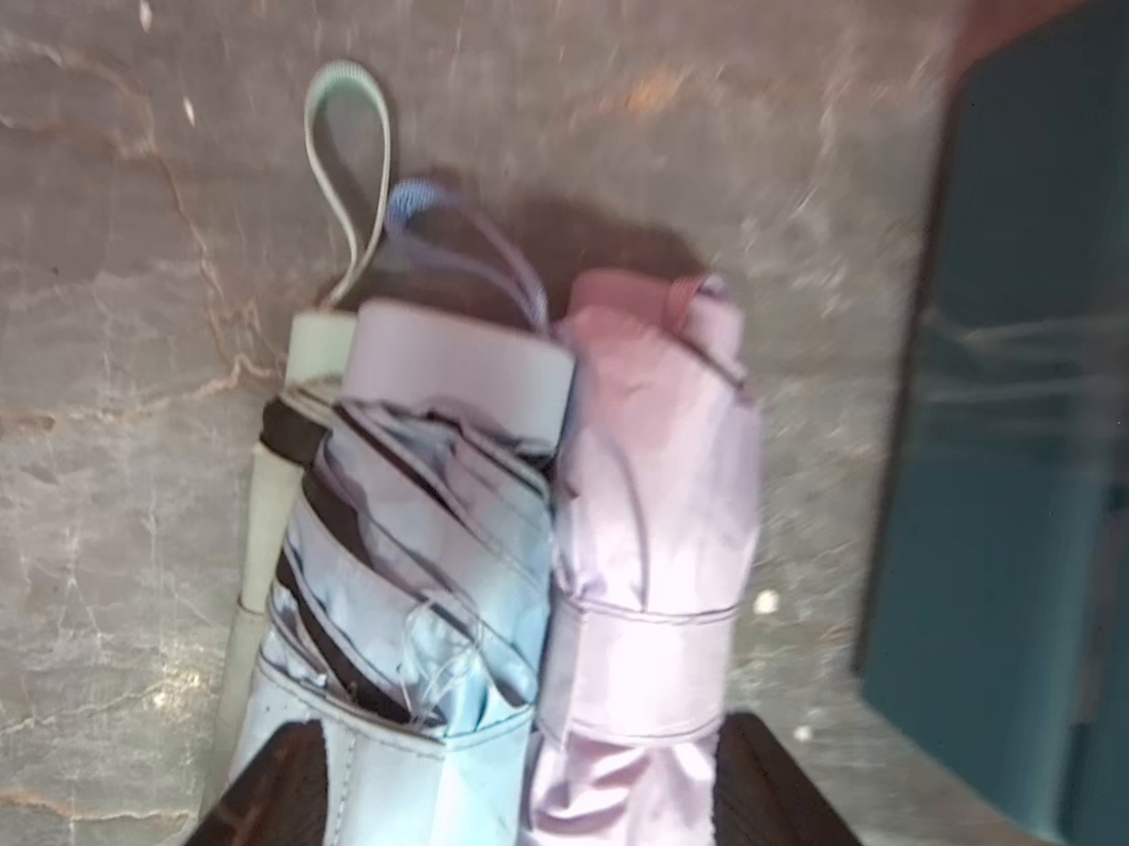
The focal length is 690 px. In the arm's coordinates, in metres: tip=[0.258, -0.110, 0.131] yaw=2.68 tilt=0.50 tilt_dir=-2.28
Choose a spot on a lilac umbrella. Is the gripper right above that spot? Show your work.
Lilac umbrella: at (648, 559)
Going straight down, the gripper lands at: (486, 624)
Error right in the image ≈ 0.040 m
Error up in the image ≈ 0.008 m
Image right, in the arm's axes = (cos(yaw), sin(yaw)) = (cos(2.68), sin(2.68)) = (-0.895, 0.445)
Image up, in the arm's axes = (-sin(yaw), cos(yaw)) = (-0.445, -0.895)
Move = error right × image right + error up × image up = 0.040 × (-0.895, 0.445) + 0.008 × (-0.445, -0.895) = (-0.039, 0.011) m
Goal = tip + move = (0.258, -0.110) + (-0.039, 0.011) = (0.219, -0.099) m
Length of the move = √((-0.039)² + 0.011²) = 0.041 m
Lined up (within 0.02 m)? 0.041 ≥ 0.02, so no
